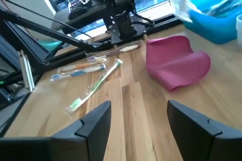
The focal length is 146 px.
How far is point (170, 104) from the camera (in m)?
0.100
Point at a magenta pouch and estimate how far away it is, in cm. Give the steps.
Location: (176, 61)
Edge pixels: (147, 67), (209, 56)
Apparent size = sqrt((209 - 147)**2 + (67 - 56)**2) = 63 px
True size ~ 12.8 cm
Distance = focal length * true size / apparent size = 146 * 12.8 / 63 = 29.7 cm
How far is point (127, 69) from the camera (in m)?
0.388
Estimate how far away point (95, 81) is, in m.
0.398
